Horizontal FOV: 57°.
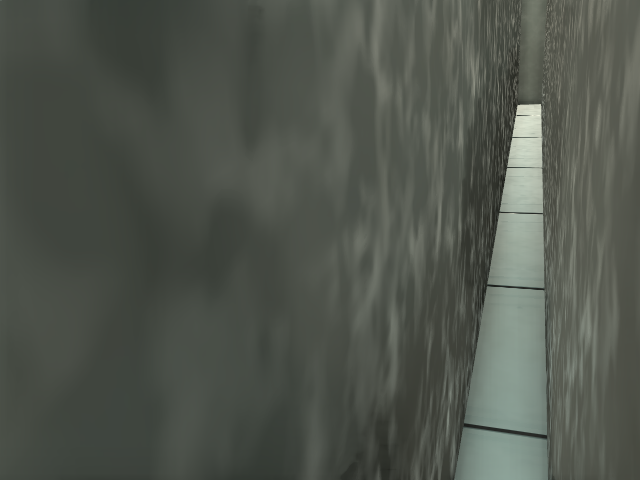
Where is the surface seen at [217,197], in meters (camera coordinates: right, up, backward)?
(-0.022, 0.009, -0.130)

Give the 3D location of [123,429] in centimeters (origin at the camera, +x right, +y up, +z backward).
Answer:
(-3.4, -3.3, -10.2)

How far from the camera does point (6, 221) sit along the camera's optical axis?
7.7cm

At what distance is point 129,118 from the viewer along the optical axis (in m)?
0.10

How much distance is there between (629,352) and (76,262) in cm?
19.0

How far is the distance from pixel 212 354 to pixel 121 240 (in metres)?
0.04

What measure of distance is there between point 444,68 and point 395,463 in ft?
0.93

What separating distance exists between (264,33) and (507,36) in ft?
4.63

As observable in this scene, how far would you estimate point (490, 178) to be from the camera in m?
1.05

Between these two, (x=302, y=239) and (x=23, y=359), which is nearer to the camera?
(x=23, y=359)

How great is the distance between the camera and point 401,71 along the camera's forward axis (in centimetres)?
30.3

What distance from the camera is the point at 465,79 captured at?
58.8 cm

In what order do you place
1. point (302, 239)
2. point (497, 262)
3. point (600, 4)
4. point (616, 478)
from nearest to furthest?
point (302, 239), point (616, 478), point (600, 4), point (497, 262)

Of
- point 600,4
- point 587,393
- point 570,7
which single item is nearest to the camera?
point 587,393

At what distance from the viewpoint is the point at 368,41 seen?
9.47 inches

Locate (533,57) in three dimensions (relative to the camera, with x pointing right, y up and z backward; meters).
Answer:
(0.940, 0.804, -2.610)

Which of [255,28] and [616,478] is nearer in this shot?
[255,28]

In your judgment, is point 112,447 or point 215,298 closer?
point 112,447

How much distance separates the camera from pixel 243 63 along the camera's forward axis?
138 mm

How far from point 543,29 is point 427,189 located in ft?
8.18

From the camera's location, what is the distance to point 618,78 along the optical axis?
0.876ft

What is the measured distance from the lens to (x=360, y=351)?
252 millimetres

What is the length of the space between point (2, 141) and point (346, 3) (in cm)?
16.0
